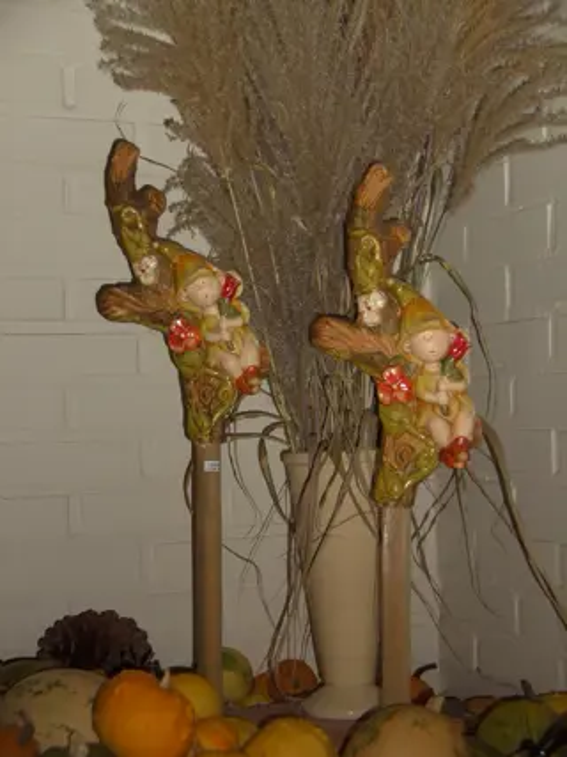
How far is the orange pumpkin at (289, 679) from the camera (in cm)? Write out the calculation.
Edges: (266, 682), (318, 681)
Real span ≈ 7.3 cm
Span in the image = √((318 − 266)² + (682 − 681)²) = 52 px
Focal length ≈ 1640 px
Depth = focal length × real span ÷ span in the image = 1640 × 7.3 ÷ 52 = 230.2 cm
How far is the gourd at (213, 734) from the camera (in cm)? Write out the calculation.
Edges: (194, 737), (239, 737)
Real span ≈ 5.5 cm
Span in the image = 239 − 194 = 45 px
Depth = focal length × real span ÷ span in the image = 1640 × 5.5 ÷ 45 = 200.4 cm
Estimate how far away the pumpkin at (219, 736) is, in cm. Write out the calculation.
Edges: (194, 737), (239, 737)
Real span ≈ 5.5 cm
Span in the image = 239 − 194 = 45 px
Depth = focal length × real span ÷ span in the image = 1640 × 5.5 ÷ 45 = 200.4 cm
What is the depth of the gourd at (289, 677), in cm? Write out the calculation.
Edges: (267, 680), (318, 680)
Real span ≈ 7.2 cm
Span in the image = 318 − 267 = 51 px
Depth = focal length × real span ÷ span in the image = 1640 × 7.2 ÷ 51 = 231.5 cm
